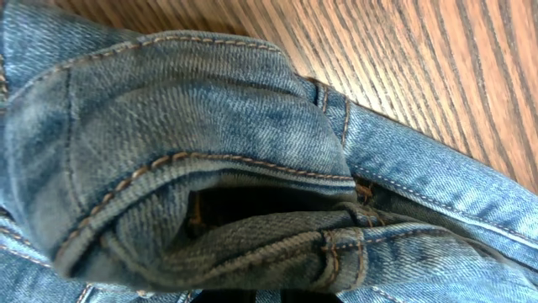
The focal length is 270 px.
**Question:** Work out how far left or right the denim is from the claw.
a. left 0.9 inches
b. right 0.9 inches
**Answer:** a.

**Question:** Say whether I should move up or down, in my camera's view, to point at the denim.
a. down
b. up
**Answer:** b.

